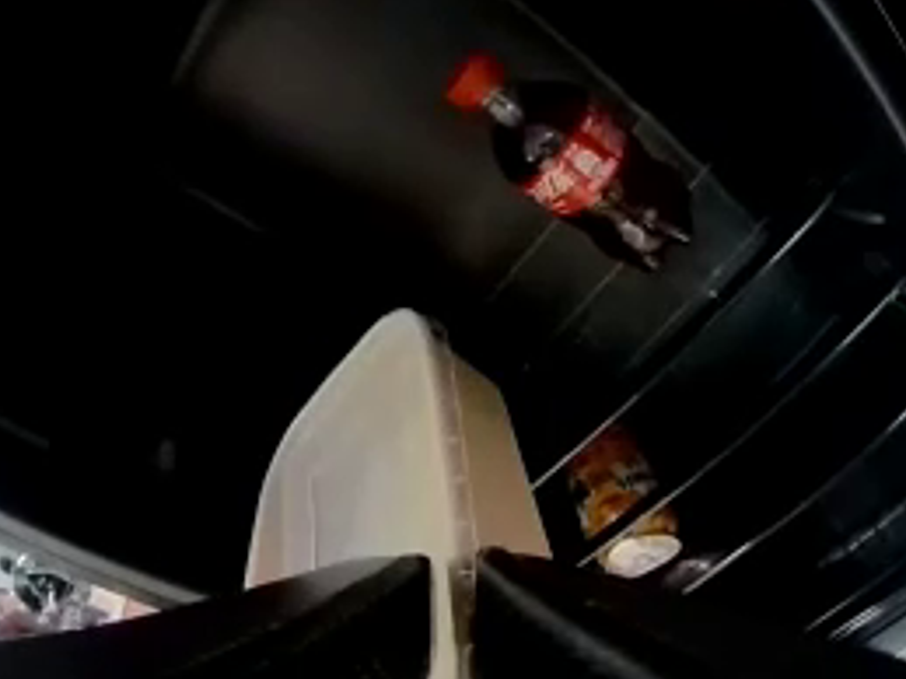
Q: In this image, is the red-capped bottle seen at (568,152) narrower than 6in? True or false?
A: true
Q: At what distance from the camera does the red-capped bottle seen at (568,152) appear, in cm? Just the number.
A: 27.6
